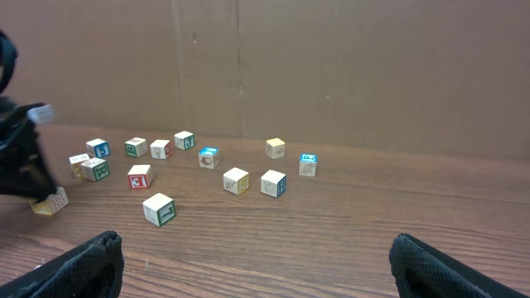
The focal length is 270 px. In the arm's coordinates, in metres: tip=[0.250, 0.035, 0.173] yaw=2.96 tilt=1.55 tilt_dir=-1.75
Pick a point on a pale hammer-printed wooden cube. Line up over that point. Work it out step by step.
Pale hammer-printed wooden cube: at (159, 205)
Spot straight below the gripper: below the picture
Error right in the picture ~ -0.142 m
Error up in the picture ~ 0.223 m
Picture right, in the arm's axes = (cos(yaw), sin(yaw)) = (cos(2.96), sin(2.96)) = (-0.984, 0.181)
Picture up, in the arm's axes = (-sin(yaw), cos(yaw)) = (-0.181, -0.984)
Move = error right * picture right + error up * picture up = -0.142 * (-0.984, 0.181) + 0.223 * (-0.181, -0.984) = (0.099, -0.245) m
Target = tip + move = (0.250, 0.035) + (0.099, -0.245) = (0.349, -0.210) m
Distance to move = sqrt(0.099**2 + (-0.245)**2) = 0.264 m
Already lined up (within 0.02 m)? 0.264 >= 0.02, so no
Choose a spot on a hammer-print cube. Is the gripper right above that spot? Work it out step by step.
Hammer-print cube: at (141, 173)
Spot straight below the gripper: below the picture
Error right in the picture ~ -0.203 m
Error up in the picture ~ 0.307 m
Picture right, in the arm's axes = (cos(yaw), sin(yaw)) = (cos(2.96), sin(2.96)) = (-0.984, 0.181)
Picture up, in the arm's axes = (-sin(yaw), cos(yaw)) = (-0.181, -0.984)
Move = error right * picture right + error up * picture up = -0.203 * (-0.984, 0.181) + 0.307 * (-0.181, -0.984) = (0.144, -0.339) m
Target = tip + move = (0.250, 0.035) + (0.144, -0.339) = (0.394, -0.304) m
Distance to move = sqrt(0.144**2 + (-0.339)**2) = 0.368 m
Lined up (within 0.02 m)? 0.368 >= 0.02, so no
